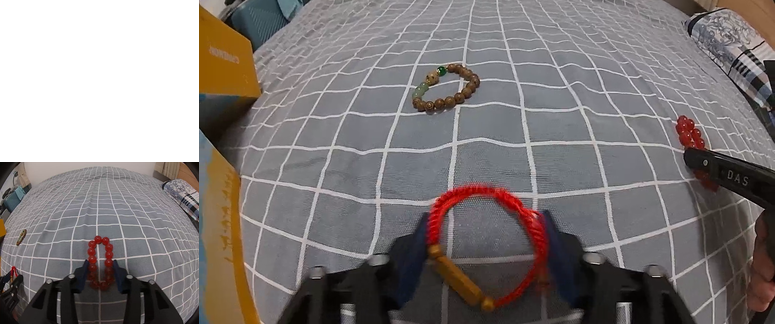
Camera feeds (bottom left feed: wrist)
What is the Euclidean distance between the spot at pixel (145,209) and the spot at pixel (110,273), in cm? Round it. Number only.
23

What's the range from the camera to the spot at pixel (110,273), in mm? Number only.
109

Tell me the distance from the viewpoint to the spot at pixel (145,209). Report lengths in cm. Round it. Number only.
21

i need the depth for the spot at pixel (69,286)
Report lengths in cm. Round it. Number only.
6

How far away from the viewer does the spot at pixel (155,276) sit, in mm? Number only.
102

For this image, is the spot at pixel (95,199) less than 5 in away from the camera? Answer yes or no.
No

